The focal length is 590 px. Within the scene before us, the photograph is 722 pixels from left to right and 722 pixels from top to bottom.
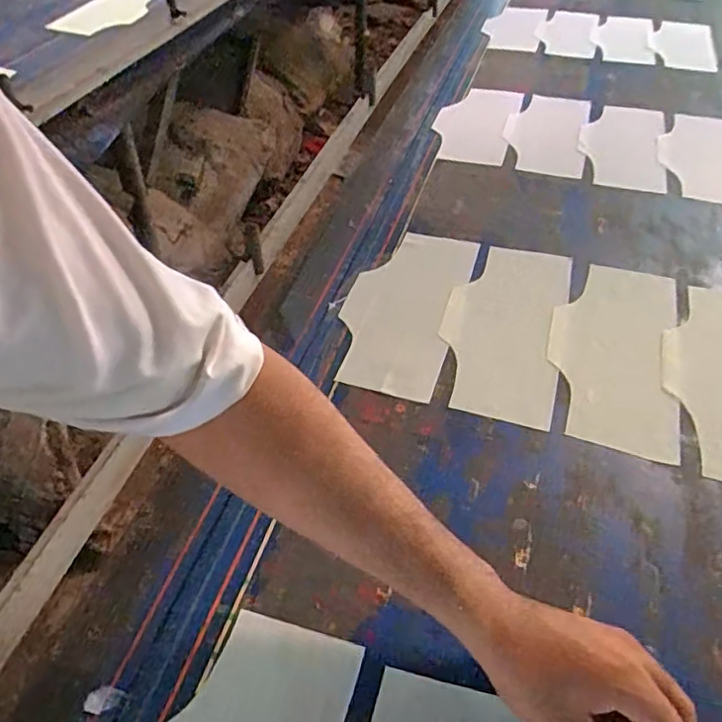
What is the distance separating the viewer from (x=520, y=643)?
37.6cm

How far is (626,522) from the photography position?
0.514 m

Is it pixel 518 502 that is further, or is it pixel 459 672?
pixel 518 502

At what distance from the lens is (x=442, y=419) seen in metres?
0.589

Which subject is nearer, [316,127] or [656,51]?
[656,51]

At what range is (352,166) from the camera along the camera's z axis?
3.229ft

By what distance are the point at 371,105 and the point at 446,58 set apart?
0.355 meters

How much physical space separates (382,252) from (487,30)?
904 mm

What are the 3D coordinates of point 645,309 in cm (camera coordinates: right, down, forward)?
(32.8, -6.0, 68.2)

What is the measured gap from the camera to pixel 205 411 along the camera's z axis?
1.142 ft

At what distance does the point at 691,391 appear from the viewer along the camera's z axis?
0.606 metres

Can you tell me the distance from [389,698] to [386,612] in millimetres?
60

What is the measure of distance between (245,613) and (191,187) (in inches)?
66.73

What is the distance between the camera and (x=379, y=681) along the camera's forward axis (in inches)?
16.88

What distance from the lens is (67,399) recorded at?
0.296 meters

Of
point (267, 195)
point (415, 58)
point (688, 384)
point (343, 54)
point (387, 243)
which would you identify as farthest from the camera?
point (343, 54)

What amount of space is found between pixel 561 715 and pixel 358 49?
2.781 metres

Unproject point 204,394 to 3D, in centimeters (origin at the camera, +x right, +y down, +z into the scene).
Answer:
(-8.9, 1.9, 33.5)

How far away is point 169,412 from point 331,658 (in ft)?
0.772

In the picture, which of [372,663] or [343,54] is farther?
[343,54]

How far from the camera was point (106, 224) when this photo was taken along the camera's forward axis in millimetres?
285

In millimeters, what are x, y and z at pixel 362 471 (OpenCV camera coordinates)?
(1, 71, 379)

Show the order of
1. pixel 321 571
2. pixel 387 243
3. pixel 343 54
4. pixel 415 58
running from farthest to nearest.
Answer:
pixel 343 54
pixel 415 58
pixel 387 243
pixel 321 571
